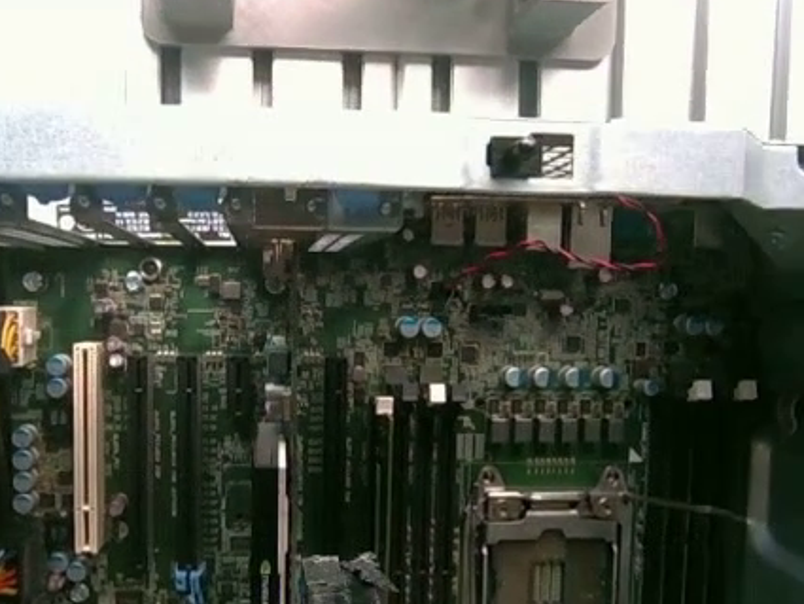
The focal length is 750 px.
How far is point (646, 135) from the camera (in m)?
0.166
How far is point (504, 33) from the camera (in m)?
0.328
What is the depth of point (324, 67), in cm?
32.7
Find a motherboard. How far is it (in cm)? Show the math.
Pixel: (235, 413)
Opposite edges: (14, 461), (647, 431)
Size in the image = sqrt((647 - 14)**2 + (461 - 431)**2) = 634 px
Actual size ~ 27.1 cm
Distance = focal length * actual size / size in the image = 750 * 27.1 / 634 = 32.1 cm
